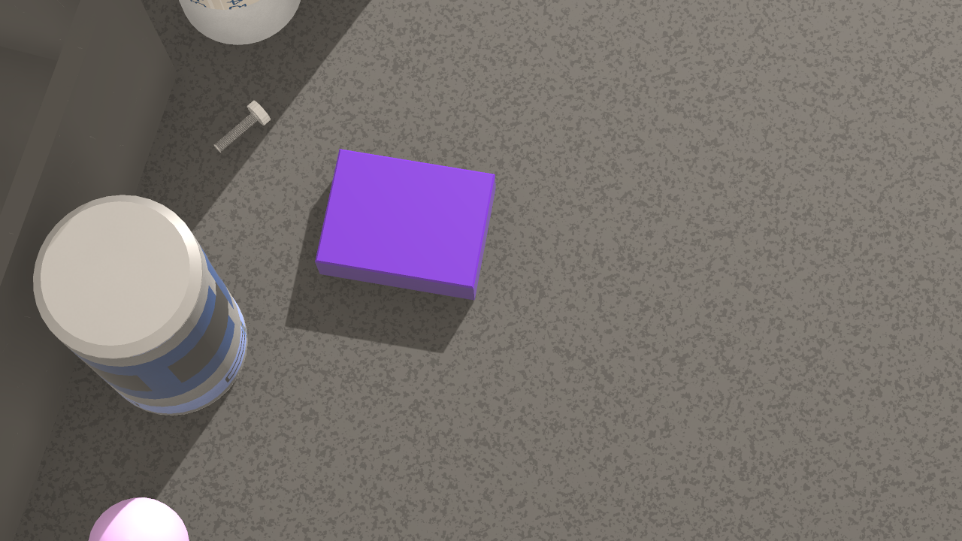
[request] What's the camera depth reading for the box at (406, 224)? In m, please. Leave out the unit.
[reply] 0.761
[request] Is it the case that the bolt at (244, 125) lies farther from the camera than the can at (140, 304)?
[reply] yes
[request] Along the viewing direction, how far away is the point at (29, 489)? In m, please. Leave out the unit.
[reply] 0.751
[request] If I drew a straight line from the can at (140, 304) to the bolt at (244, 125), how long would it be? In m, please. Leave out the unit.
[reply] 0.165
